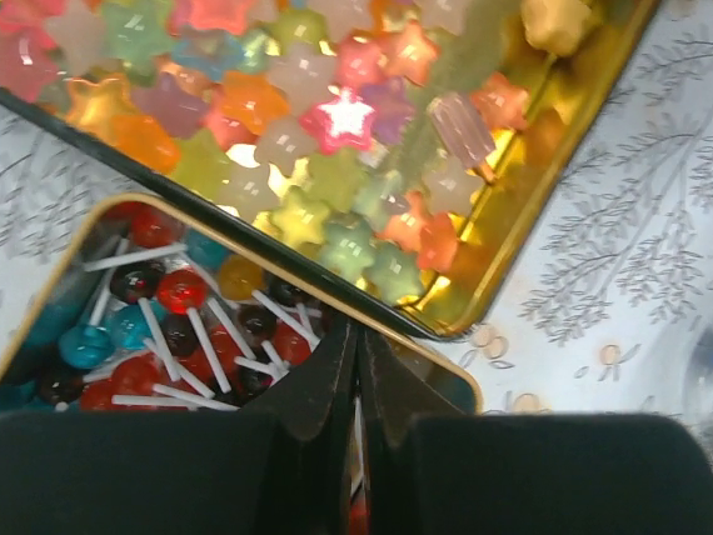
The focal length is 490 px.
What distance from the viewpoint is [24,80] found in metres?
0.140

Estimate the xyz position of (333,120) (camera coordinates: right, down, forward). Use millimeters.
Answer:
(-7, -46, 155)

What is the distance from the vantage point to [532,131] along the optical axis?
0.541 ft

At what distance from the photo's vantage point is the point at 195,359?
0.155m

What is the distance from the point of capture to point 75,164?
0.157m

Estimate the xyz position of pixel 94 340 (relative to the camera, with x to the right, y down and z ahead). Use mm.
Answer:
(-79, 22, 148)

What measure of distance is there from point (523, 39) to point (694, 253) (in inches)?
4.66

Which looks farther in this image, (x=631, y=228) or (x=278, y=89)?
(x=631, y=228)

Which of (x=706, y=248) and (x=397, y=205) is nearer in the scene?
(x=397, y=205)

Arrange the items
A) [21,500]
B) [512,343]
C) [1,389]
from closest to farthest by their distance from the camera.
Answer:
[21,500] < [1,389] < [512,343]

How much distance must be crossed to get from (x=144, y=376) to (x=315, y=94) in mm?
103

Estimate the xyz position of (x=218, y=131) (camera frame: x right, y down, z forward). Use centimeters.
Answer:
(-4.2, -4.1, 15.0)

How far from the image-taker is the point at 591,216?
193mm

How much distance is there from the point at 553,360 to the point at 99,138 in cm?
18.0

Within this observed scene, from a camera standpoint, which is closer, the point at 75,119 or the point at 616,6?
the point at 75,119

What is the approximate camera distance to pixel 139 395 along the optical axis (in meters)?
0.151

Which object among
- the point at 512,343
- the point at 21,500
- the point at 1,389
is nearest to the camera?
the point at 21,500

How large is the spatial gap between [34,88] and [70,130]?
0.015m

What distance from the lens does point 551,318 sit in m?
0.194

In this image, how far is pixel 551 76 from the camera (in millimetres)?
168

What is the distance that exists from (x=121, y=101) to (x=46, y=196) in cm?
4.1

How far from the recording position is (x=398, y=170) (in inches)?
6.29

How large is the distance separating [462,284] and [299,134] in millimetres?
70
